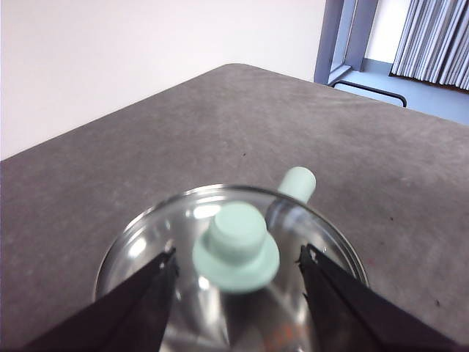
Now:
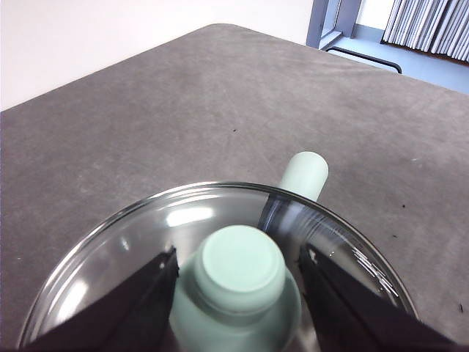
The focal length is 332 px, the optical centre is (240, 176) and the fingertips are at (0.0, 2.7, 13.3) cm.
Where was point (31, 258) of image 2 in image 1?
[76, 257]
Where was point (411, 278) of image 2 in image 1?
[395, 278]
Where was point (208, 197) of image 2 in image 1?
[219, 198]
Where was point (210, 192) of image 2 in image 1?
[221, 193]
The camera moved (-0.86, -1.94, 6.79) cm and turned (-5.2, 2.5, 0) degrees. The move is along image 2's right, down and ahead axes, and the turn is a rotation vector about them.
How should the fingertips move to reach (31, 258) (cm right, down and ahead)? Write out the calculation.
Same point in image 1: (76, 257)
Lens distortion: small
Without the rotation = (76, 257) rotated by (5.2, -2.5, 0) degrees = (61, 227)
Parallax in y = 227 - 258 = -31 px
Pixels from centre = 227 - 176 = 51 px
Depth = (focal length * move down - pixels from centre * move ahead) / parallax = (332 * (-1.94) - 51 * 6.79) / (-31) = (-644.08 - 346.29) / (-31) = -990.37 / (-31) = 31.9 cm
Right of the camera ≈ -19.9 cm
Down from the camera ≈ 7.8 cm
Offset = (right, down, depth) - fingertips = (-19.9, 7.8, 31.9) - (0.0, 2.7, 13.3) = (-19.9, 5.1, 18.6) cm
Between the fingers? no
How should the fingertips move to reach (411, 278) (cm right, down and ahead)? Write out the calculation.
Same point in image 1: (395, 278)
Lens distortion: small
Without the rotation = (395, 278) rotated by (5.2, -2.5, 0) degrees = (374, 244)
Parallax in x = 374 - 411 = -37 px
Pixels from centre = 374 - 240 = 134 px
Depth = (focal length * move right - pixels from centre * move ahead) / parallax = (332 * (-0.86) - 134 * 6.79) / (-37) = (-285.52 - 909.86) / (-37) = -1195.38 / (-37) = 32.3 cm
Right of the camera = (x - centre x) * depth / focal length = (411 - 240) * 32.3 / 332 = 16.6 cm
Down from the camera = (y - centre y) * depth / focal length = (278 - 176) * 32.3 / 332 = 9.9 cm
Offset = (right, down, depth) - fingertips = (16.6, 9.9, 32.3) - (0.0, 2.7, 13.3) = (16.6, 7.2, 19.0) cm
Between the fingers? no
